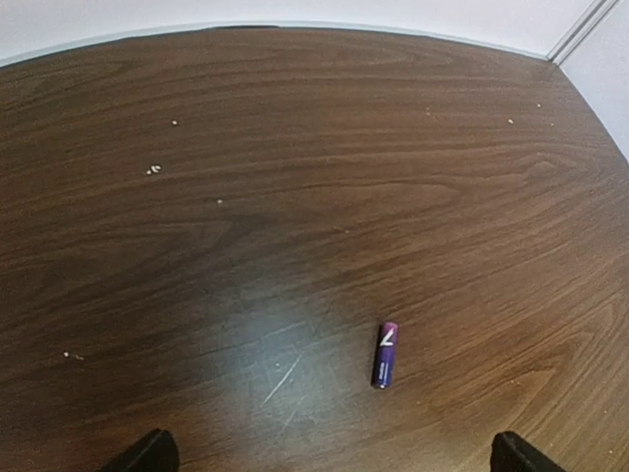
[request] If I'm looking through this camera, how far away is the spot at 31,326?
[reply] 7.4 inches
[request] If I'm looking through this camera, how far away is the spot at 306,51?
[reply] 14.7 inches
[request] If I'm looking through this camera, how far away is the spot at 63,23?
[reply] 11.5 inches
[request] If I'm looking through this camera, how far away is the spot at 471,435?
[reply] 9.1 inches
